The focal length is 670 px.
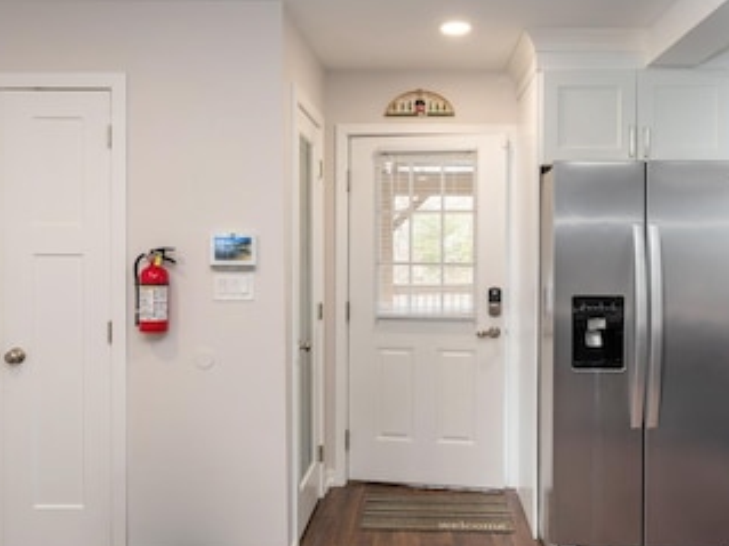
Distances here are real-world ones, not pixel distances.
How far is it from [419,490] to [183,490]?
152cm

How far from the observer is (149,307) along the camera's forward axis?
287 centimetres

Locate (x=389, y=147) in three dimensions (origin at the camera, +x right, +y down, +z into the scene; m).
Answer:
(0.16, -0.74, 3.93)

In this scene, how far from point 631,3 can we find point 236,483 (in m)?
2.66

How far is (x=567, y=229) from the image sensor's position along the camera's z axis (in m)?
2.94

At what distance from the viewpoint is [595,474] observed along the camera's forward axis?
2.98 metres

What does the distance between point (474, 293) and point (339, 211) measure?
929mm

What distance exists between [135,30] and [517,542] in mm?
2945

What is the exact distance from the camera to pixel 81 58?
9.71 ft

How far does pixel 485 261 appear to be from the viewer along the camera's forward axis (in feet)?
12.7

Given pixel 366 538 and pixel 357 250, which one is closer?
pixel 366 538

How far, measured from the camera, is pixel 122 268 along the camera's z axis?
9.70ft

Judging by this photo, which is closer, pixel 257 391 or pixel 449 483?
pixel 257 391

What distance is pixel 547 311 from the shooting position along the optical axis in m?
3.06

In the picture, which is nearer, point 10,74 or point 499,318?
point 10,74

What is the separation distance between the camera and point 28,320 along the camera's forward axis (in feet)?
9.86

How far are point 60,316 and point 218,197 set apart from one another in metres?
0.85

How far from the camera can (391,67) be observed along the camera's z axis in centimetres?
385

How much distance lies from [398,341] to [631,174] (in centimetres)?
168

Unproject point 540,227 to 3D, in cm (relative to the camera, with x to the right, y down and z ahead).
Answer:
(87, -23, 325)

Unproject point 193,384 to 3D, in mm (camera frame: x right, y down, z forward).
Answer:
(-729, 479, 2955)
